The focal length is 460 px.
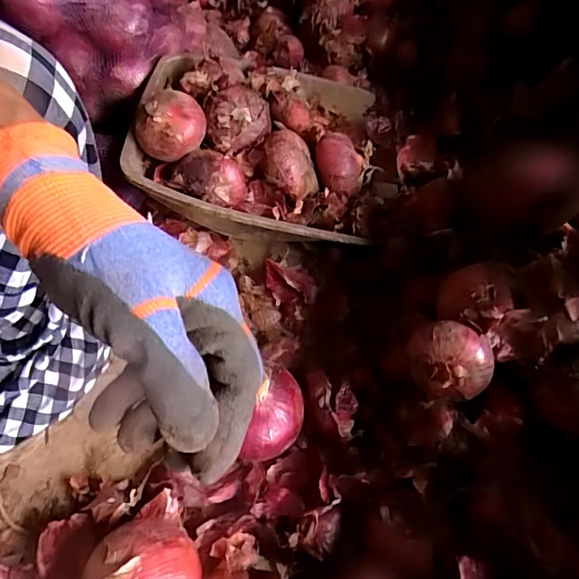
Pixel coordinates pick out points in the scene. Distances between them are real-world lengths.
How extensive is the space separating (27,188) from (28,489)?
446mm

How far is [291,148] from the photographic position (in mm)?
615

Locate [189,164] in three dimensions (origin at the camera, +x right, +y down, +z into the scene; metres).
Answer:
(-0.135, -0.167, 0.613)

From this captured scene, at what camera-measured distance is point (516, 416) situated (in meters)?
0.419

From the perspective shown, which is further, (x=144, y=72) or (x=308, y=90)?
(x=308, y=90)

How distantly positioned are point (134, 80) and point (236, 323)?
67.3cm

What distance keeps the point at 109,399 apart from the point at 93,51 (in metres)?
0.660

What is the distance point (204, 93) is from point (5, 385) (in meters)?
0.442

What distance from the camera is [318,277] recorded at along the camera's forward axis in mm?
648

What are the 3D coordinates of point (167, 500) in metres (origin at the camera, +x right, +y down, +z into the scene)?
(-0.122, 0.211, 0.456)

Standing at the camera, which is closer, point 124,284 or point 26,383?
point 124,284

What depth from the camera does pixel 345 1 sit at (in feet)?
2.976

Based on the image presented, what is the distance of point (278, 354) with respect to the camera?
56.1 cm

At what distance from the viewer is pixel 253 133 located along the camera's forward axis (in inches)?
25.30

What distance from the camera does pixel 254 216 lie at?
0.596 meters

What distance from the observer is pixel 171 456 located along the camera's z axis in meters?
0.216

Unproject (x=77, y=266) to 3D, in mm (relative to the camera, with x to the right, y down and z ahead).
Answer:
(-79, -9, 171)

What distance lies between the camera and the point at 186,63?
2.444 feet

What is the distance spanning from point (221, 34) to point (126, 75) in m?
0.270

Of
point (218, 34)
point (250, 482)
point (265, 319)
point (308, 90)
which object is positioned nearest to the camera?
point (250, 482)

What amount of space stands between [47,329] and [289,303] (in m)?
0.320

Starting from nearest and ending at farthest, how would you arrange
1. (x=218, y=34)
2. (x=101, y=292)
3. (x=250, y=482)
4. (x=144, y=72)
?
1. (x=101, y=292)
2. (x=250, y=482)
3. (x=144, y=72)
4. (x=218, y=34)
